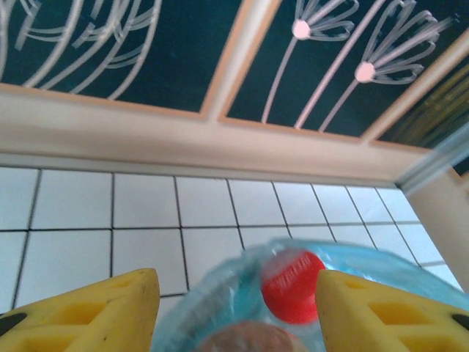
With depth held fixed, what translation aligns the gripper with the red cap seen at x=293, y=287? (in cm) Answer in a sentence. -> That's 2.4 centimeters right and 2.2 centimeters down.
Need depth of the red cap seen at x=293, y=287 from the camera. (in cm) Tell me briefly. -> Maybe 12.0 centimeters.
